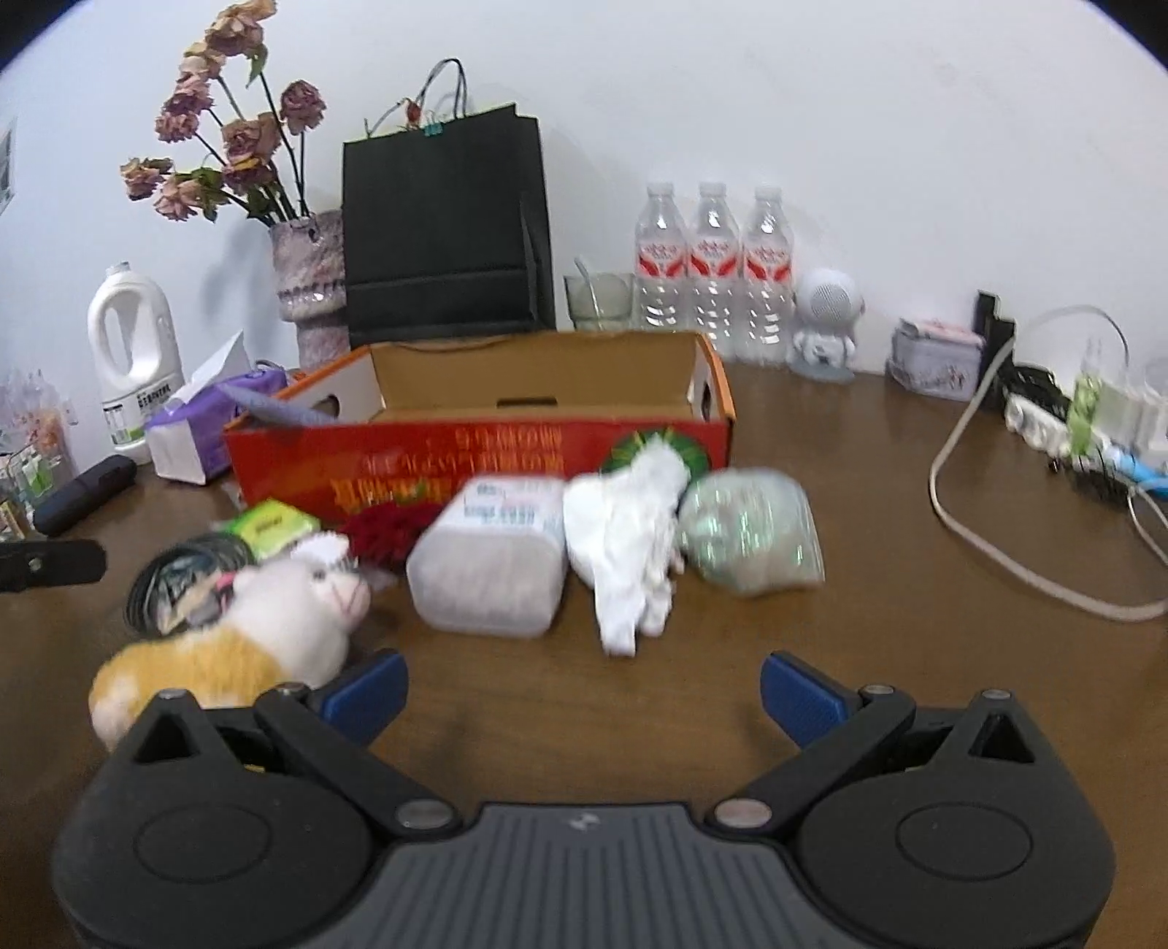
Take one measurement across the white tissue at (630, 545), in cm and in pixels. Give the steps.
True size: about 5.3 cm
Edges: (566, 540), (677, 550)
Apparent size = sqrt((677 - 566)^2 + (550 - 540)^2) = 111 px
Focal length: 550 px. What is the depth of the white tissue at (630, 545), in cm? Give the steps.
Distance = focal length * true size / apparent size = 550 * 5.3 / 111 = 26.3 cm
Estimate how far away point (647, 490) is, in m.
0.26
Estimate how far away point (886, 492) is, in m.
0.34
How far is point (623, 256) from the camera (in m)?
0.63
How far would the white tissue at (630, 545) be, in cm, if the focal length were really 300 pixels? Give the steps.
Distance = focal length * true size / apparent size = 300 * 5.3 / 111 = 14.3 cm
